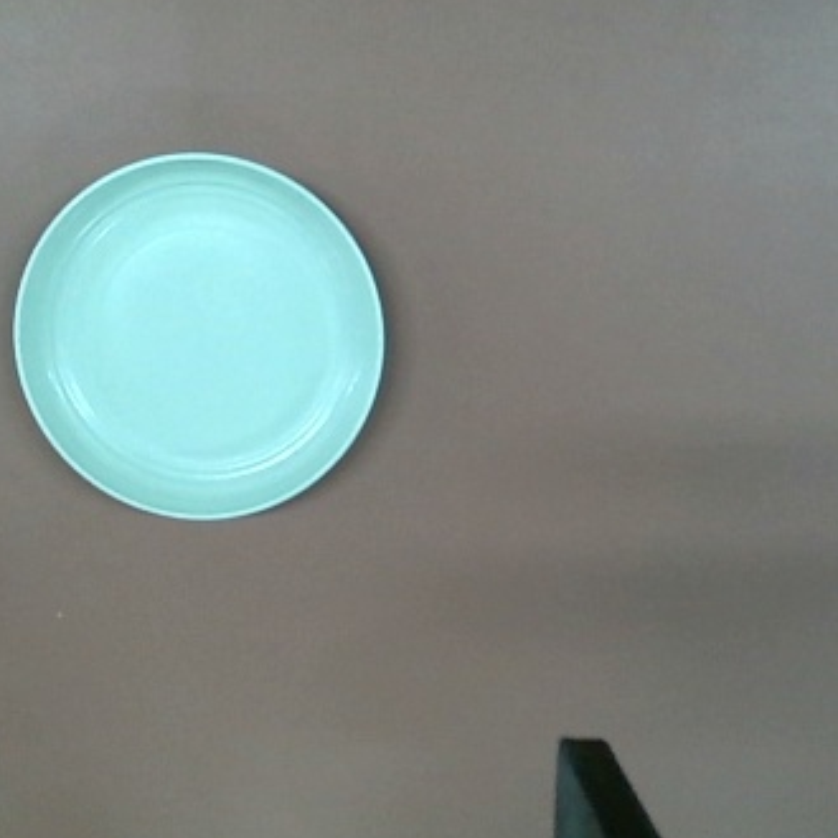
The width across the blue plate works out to 7.8 inches.
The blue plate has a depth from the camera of 21.6 inches.
